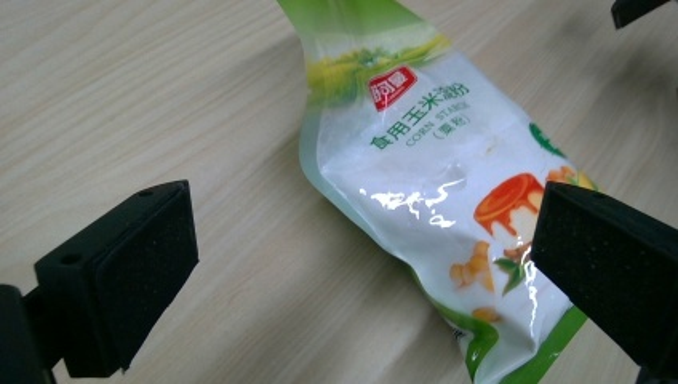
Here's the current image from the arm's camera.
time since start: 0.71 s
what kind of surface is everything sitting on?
it's a light surface with a wood-grain look.
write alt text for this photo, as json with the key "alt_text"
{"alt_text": "a white and green packet with chinese writing lying between two black gripper fingers"}
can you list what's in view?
there's a packet of corn starch, black gripper fingers at the sides, and a dark object in the top right corner.
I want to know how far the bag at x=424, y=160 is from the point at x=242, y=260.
Approximately 10.0 centimetres
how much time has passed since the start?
0.71 s
